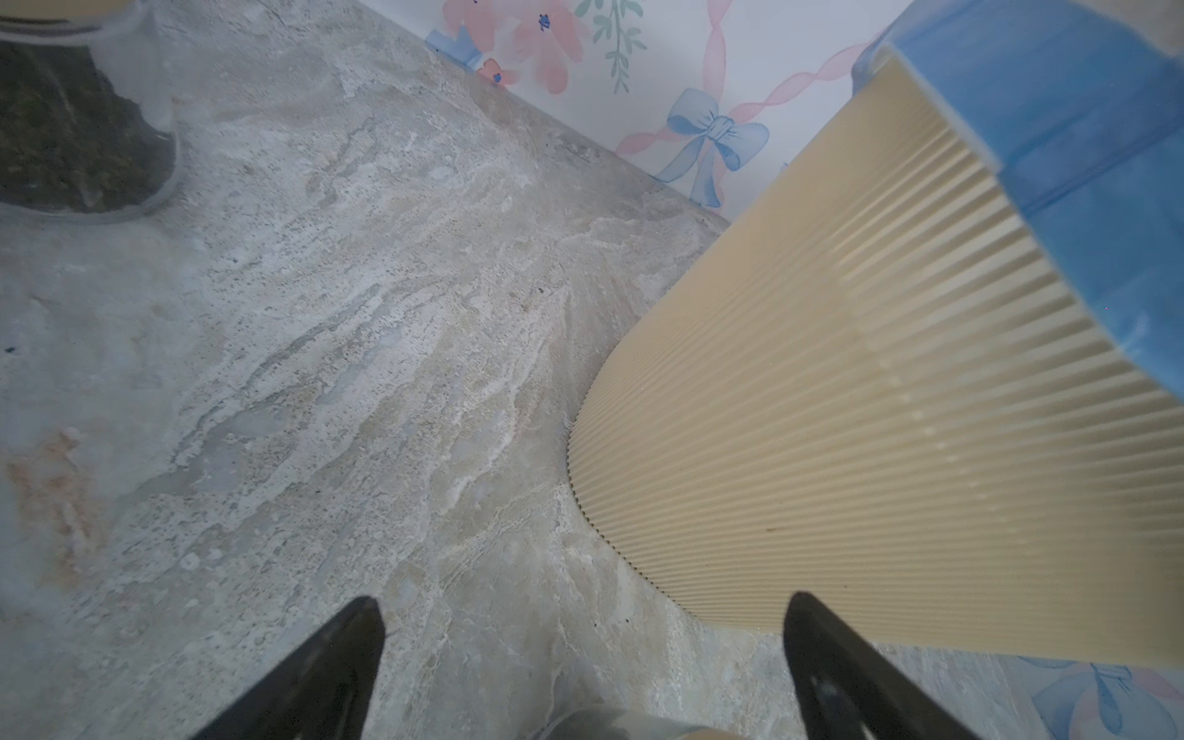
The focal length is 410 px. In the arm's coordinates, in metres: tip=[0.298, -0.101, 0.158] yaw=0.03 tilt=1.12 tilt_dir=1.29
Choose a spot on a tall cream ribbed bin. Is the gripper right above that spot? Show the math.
Tall cream ribbed bin: at (869, 422)
Going straight down, the gripper lands at: (423, 633)
Offset right in the image ≈ 0.086 m
Offset up in the image ≈ 0.051 m
Image right, in the arm's axes = (cos(yaw), sin(yaw)) = (cos(0.03), sin(0.03)) = (1.000, 0.030)
Image up, in the arm's axes = (-sin(yaw), cos(yaw)) = (-0.030, 1.000)
Move = offset right × image right + offset up × image up = 0.086 × (1.000, 0.030) + 0.051 × (-0.030, 1.000) = (0.084, 0.054) m
Goal = tip + move = (0.298, -0.101) + (0.084, 0.054) = (0.382, -0.047) m
Distance to move = √(0.084² + 0.054²) = 0.100 m
Lined up (within 0.02 m)? 0.100 ≥ 0.02, so no
